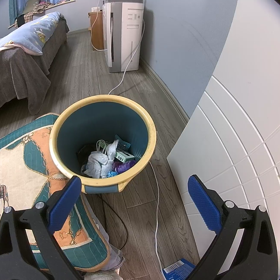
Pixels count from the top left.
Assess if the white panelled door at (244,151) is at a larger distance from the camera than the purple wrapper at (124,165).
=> No
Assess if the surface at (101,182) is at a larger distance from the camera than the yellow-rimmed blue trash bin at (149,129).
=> No
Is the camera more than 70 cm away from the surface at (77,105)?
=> No
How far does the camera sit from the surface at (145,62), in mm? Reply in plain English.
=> In this image, the depth of the surface at (145,62) is roughly 894 mm.
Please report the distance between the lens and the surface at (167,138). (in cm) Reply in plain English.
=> The z-distance from the camera to the surface at (167,138) is 62.3 cm.
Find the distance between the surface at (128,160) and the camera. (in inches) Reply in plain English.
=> Relative to the camera, the surface at (128,160) sits at a depth of 17.4 in.
